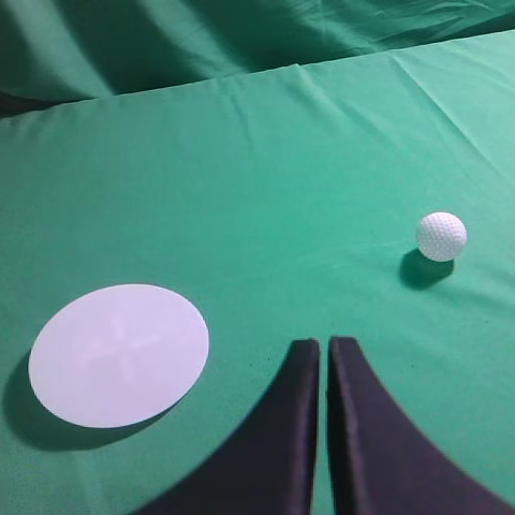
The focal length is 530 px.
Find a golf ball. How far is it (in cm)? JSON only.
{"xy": [441, 233], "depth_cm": 41.0}
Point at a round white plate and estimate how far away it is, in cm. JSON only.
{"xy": [121, 353], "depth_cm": 37.2}
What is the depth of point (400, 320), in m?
0.392
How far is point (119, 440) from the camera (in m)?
0.332
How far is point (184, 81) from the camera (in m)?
0.702
